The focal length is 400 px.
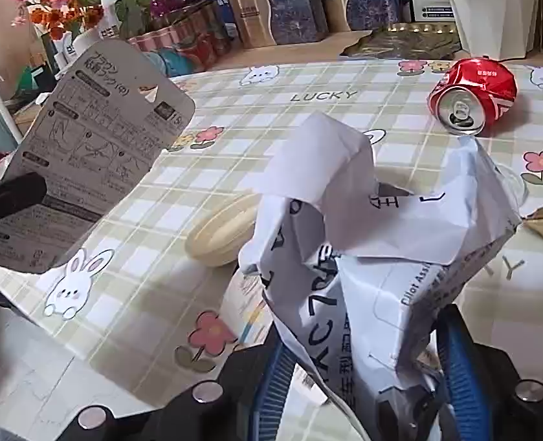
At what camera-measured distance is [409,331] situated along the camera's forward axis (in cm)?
9.3

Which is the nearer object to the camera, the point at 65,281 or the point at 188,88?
the point at 65,281

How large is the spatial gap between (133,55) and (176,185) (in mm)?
253

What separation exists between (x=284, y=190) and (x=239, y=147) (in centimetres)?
38.3

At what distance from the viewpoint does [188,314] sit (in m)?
0.305

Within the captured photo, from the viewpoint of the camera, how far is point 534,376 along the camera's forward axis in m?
0.178

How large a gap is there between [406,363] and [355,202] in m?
0.045

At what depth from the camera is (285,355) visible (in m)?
0.106

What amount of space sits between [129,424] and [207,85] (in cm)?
68.6

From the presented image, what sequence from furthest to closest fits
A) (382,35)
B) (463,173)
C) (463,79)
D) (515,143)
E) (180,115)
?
(382,35)
(463,79)
(515,143)
(180,115)
(463,173)

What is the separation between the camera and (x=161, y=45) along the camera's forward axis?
82.5 cm

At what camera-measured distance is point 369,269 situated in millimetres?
96

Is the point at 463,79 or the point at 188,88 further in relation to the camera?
the point at 188,88

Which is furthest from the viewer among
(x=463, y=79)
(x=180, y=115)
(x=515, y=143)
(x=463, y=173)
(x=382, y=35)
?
(x=382, y=35)

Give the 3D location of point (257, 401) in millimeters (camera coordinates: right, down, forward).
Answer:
(-5, 39, 80)

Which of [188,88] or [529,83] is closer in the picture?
[529,83]

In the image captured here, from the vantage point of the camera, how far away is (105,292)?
358 mm

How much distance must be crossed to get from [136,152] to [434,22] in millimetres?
734

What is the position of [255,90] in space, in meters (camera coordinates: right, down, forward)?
(-0.030, -0.202, 0.604)

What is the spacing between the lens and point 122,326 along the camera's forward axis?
31.9 cm

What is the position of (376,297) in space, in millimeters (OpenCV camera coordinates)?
(26, 19, 95)

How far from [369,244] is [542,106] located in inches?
16.03

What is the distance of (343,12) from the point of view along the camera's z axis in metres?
0.784
